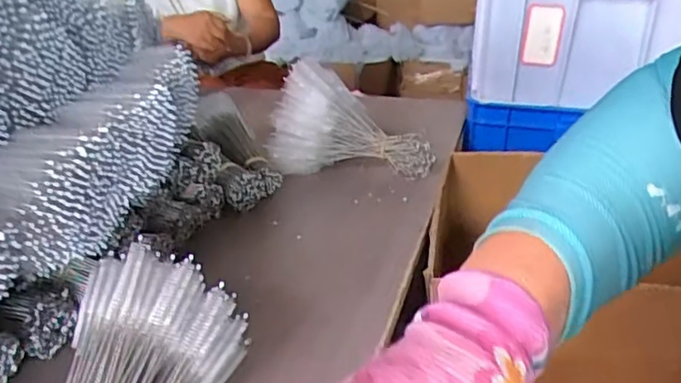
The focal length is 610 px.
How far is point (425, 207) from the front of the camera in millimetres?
757

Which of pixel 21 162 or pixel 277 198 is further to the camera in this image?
pixel 277 198

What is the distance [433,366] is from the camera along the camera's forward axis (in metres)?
0.205

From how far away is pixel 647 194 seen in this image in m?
0.274

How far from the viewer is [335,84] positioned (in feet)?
2.656

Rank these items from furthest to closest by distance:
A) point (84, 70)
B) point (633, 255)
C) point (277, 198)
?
point (277, 198) → point (84, 70) → point (633, 255)

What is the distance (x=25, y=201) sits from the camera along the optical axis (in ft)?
1.231

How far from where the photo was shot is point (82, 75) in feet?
1.677

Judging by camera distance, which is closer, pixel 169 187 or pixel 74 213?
pixel 74 213

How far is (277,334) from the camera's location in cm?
49.4

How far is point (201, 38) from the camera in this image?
54.81 inches

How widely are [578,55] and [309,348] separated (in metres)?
0.693

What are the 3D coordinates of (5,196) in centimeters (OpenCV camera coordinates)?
(-20.6, 0.3, 37.5)

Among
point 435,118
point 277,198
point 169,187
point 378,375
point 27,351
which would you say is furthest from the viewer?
point 435,118

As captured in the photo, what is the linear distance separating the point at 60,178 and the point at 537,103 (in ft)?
2.626

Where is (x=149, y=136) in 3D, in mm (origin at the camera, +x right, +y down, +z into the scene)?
(-161, -46, 513)

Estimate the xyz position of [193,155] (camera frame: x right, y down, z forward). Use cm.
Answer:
(-16.7, -4.1, 69.0)

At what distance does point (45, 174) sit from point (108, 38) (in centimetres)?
21.7

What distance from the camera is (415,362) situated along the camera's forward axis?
209 mm

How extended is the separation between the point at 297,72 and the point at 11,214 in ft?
1.557

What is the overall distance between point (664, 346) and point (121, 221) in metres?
0.531

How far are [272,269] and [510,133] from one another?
587mm

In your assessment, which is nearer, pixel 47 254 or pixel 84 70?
pixel 47 254
